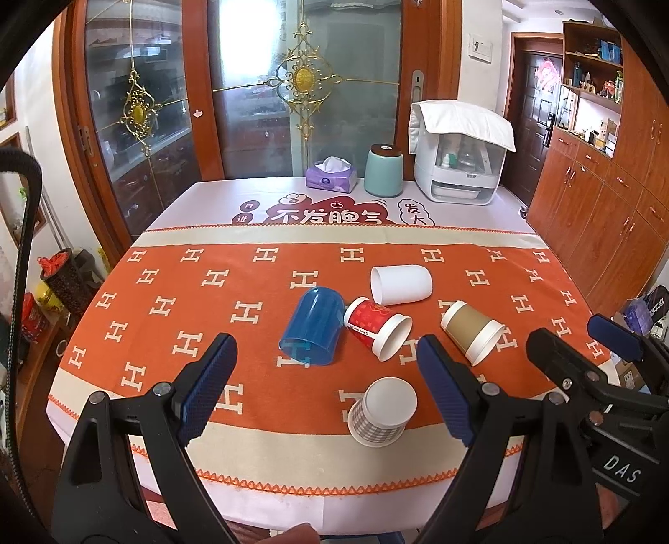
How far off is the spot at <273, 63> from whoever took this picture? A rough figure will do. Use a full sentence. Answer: Looking through the camera, the spot at <273, 63> is about 0.63 meters away.
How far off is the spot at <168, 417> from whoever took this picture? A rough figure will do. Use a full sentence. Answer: Looking through the camera, the spot at <168, 417> is about 0.06 meters away.
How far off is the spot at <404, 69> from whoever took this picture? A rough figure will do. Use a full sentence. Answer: Looking through the camera, the spot at <404, 69> is about 0.63 meters away.
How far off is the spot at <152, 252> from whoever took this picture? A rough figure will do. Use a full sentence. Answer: Looking through the camera, the spot at <152, 252> is about 0.54 meters away.
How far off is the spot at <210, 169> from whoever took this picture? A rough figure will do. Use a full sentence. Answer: Looking through the camera, the spot at <210, 169> is about 0.85 meters away.
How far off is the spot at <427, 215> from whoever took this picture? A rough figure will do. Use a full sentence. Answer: Looking through the camera, the spot at <427, 215> is about 0.67 meters away.
